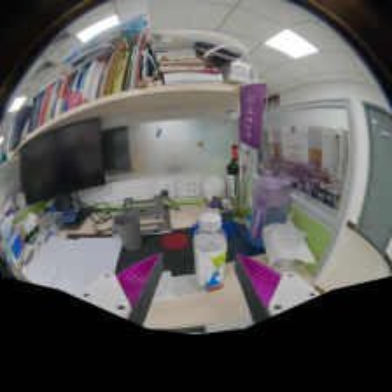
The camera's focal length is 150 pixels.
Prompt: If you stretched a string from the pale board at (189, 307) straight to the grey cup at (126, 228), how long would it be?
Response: 0.263m

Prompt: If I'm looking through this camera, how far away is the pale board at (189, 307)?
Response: 0.255m

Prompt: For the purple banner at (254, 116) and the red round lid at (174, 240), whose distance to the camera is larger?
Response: the red round lid

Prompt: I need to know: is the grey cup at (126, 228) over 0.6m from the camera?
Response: nope

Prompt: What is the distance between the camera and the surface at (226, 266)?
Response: 0.369m

